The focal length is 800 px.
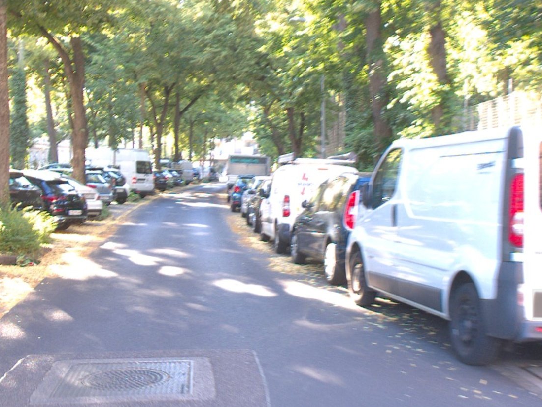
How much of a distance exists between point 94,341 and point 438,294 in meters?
3.27

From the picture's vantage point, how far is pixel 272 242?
19208mm

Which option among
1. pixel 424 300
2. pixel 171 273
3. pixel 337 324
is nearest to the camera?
pixel 424 300

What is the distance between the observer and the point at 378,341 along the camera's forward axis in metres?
7.82

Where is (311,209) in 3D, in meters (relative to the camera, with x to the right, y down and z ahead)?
(0.69, 0.10, 13.60)

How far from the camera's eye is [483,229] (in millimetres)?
6669

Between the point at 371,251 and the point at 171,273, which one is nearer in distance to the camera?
the point at 371,251

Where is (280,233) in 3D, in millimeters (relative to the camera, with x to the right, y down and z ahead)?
(184, 578, 16235)

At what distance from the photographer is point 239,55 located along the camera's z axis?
43034 mm

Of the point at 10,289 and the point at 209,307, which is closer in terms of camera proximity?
the point at 209,307

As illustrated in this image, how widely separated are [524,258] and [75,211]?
50.4 feet

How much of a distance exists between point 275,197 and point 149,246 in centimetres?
309

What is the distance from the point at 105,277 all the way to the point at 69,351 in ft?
17.2

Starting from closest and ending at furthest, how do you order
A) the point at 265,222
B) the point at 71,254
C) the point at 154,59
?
1. the point at 71,254
2. the point at 265,222
3. the point at 154,59

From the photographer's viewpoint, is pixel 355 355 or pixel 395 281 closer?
pixel 355 355

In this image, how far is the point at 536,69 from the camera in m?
14.7

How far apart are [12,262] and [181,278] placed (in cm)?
291

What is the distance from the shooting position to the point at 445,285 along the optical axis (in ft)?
24.3

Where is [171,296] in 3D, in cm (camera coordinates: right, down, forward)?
(-132, 117, 1061)

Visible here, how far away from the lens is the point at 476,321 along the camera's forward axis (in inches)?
267

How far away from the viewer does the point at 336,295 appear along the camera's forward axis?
1098cm

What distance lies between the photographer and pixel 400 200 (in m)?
8.57

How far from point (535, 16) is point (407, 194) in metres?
7.62
